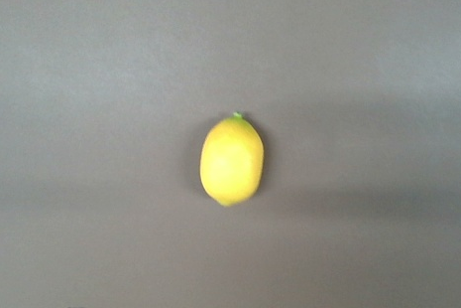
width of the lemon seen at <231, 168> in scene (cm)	6.0
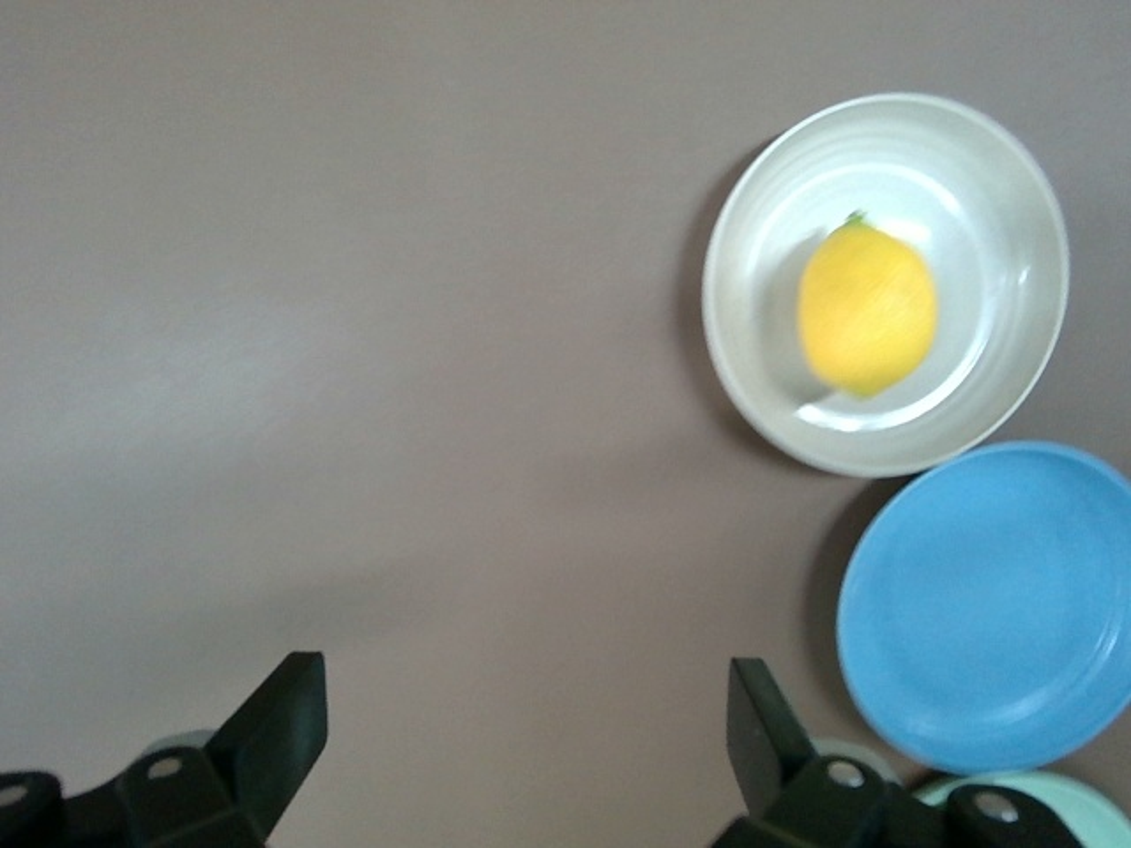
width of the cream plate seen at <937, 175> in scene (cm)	19.7
